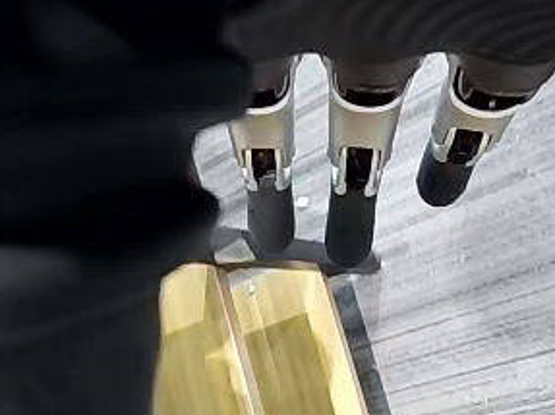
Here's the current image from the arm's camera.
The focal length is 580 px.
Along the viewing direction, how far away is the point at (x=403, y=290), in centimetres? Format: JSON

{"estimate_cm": 63.7}

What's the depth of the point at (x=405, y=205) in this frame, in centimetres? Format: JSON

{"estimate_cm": 64.7}

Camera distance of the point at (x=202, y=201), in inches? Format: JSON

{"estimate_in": 2.4}

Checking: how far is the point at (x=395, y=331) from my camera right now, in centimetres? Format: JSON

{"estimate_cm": 63.7}

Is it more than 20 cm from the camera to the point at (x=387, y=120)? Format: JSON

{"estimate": false}

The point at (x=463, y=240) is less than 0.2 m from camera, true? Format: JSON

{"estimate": false}

